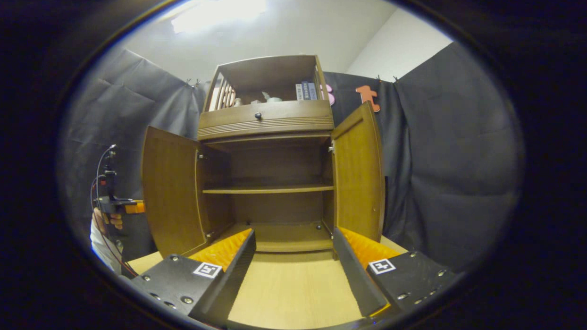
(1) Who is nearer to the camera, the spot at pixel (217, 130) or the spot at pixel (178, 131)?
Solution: the spot at pixel (217, 130)
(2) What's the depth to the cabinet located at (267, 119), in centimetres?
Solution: 54.1cm
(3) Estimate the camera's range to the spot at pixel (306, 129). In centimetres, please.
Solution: 54.6cm
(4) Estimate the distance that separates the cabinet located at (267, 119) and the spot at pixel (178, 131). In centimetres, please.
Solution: 73.2cm
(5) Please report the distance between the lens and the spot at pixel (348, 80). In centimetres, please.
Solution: 108.1cm
